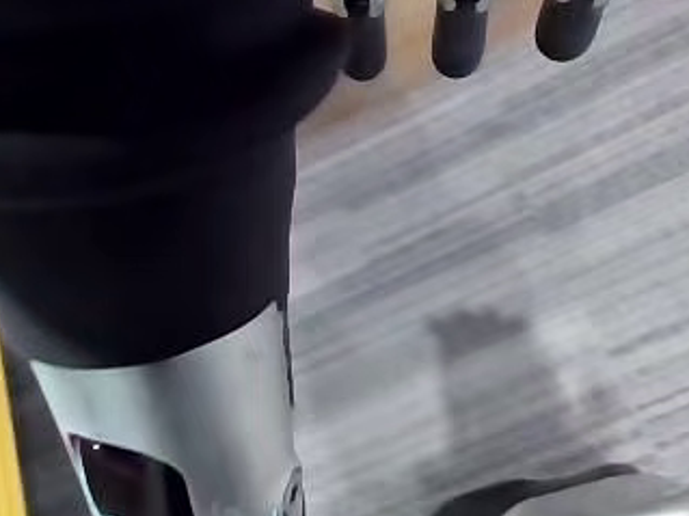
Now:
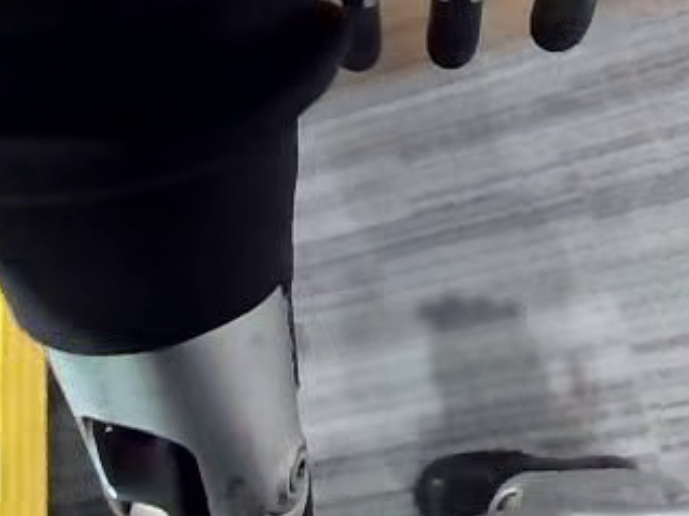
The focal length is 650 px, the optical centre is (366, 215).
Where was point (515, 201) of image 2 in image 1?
[470, 229]
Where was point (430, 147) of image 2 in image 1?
[379, 191]
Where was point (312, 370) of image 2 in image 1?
[302, 435]
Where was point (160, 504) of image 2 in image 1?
on the gripper
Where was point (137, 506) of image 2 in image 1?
on the gripper
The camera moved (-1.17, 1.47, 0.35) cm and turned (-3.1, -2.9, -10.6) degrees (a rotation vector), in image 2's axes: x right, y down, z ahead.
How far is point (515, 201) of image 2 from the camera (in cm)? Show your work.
In image 1: (470, 229)
Lens distortion: small
With the camera's turn undone = (470, 229) rotated by (3.1, 2.9, 10.6) degrees = (503, 216)
Disparity in y = 216 - 201 = 15 px
Pixels from centre = 216 - 215 = 1 px
Depth = (focal length · move down - pixels from centre · move ahead) / disparity = (650 · 1.47 - 1 · 0.35) / 15 = (955.5 - 0.35) / 15 = 955.15 / 15 = 63.7 cm
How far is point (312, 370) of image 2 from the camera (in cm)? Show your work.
In image 1: (302, 435)
Lens distortion: small
With the camera's turn undone = (302, 435) rotated by (3.1, 2.9, 10.6) degrees = (300, 384)
Disparity in y = 384 - 370 = 14 px
Pixels from centre = 384 - 215 = 169 px
Depth = (focal length · move down - pixels from centre · move ahead) / disparity = (650 · 1.47 - 169 · 0.35) / 14 = (955.5 - 59.15) / 14 = 896.35 / 14 = 64.0 cm
